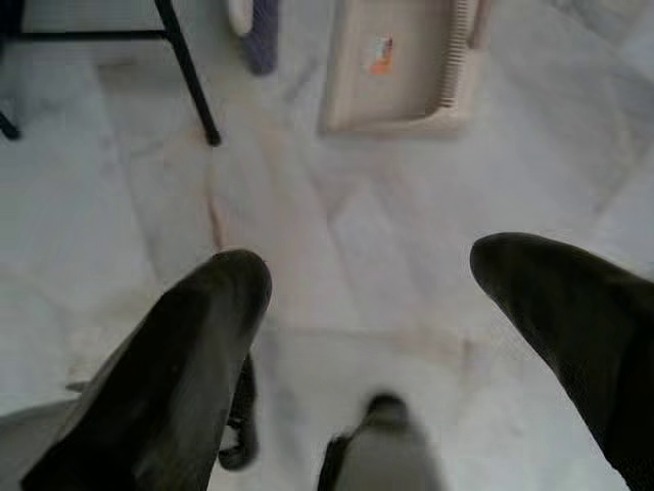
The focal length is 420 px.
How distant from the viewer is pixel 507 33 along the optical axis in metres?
0.676

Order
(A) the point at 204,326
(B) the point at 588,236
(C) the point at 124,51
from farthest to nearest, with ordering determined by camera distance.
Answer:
1. (C) the point at 124,51
2. (B) the point at 588,236
3. (A) the point at 204,326

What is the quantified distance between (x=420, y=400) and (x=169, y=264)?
0.471 m

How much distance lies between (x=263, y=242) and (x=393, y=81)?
346 millimetres

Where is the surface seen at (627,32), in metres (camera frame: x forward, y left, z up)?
(0.662, -0.482, 0.336)

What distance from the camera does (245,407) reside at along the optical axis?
24.70 inches

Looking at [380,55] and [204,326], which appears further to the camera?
[380,55]

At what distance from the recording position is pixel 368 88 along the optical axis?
692 mm

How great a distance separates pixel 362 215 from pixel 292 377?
0.284m

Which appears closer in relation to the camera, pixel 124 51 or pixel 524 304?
pixel 524 304

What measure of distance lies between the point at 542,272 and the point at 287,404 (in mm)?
638

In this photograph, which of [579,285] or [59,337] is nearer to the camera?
[579,285]

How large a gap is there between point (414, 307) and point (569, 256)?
589 mm

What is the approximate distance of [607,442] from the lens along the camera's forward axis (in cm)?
6.8

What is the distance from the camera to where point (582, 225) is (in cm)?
63.6

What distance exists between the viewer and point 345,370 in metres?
0.653

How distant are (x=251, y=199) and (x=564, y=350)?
660 millimetres

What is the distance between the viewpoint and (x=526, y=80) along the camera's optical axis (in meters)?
0.666

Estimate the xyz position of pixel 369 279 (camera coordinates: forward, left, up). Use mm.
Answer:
(666, -67, -61)

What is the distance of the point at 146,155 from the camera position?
0.748m

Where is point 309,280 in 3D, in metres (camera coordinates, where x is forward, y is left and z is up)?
(0.678, 0.030, -0.063)

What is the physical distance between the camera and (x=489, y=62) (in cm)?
67.4

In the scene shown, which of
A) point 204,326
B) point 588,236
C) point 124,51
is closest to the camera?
point 204,326
